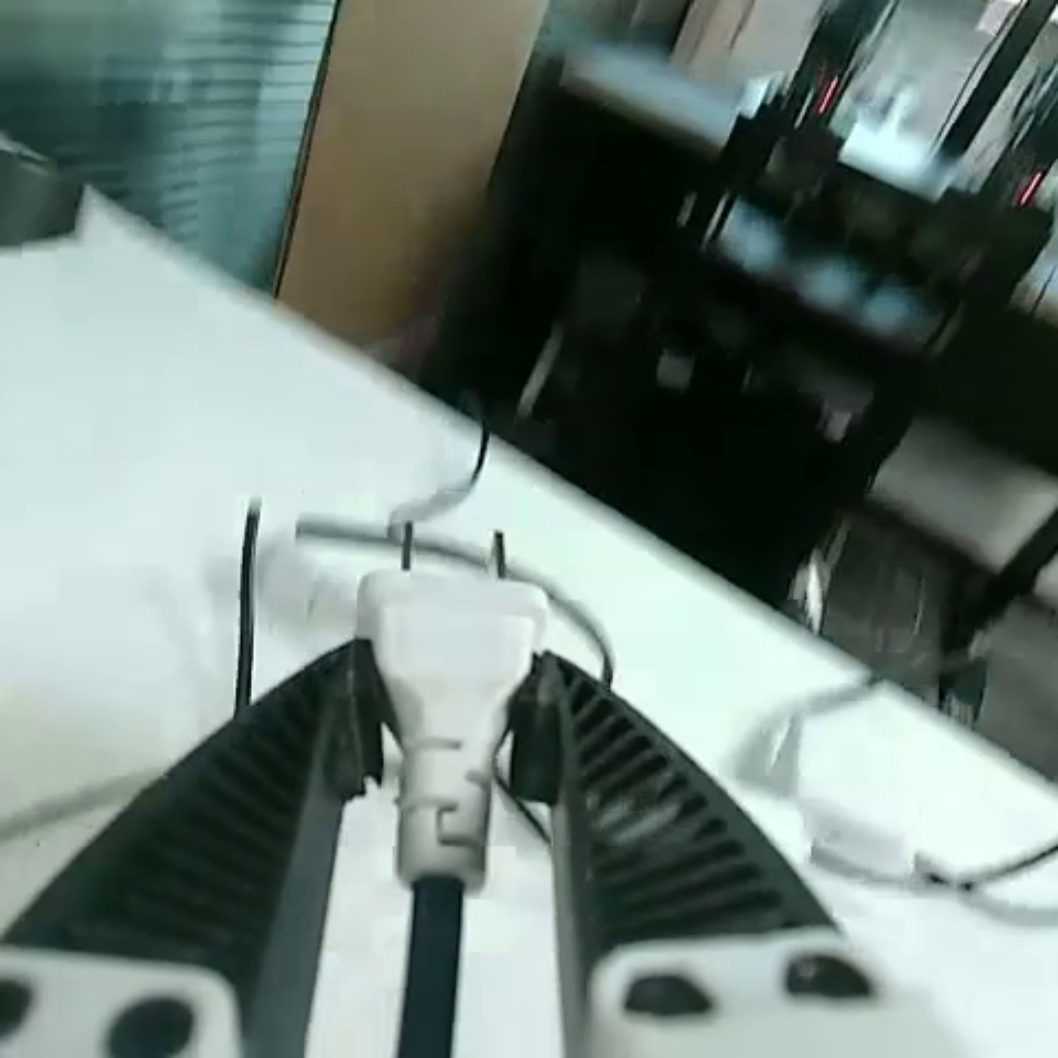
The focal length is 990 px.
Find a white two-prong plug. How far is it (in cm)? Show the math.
Position in the image: (439, 640)
Endpoints: (422, 877), (455, 575)
Size in pixels = sqrt((455 - 422)^2 + (877 - 575)^2) = 304 px
Real size: about 4.1 cm
Depth = focal length * real size / size in pixels = 990 * 4.1 / 304 = 13.4 cm
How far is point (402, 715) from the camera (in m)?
0.13
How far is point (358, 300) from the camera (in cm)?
127.1
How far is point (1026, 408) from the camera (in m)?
1.57
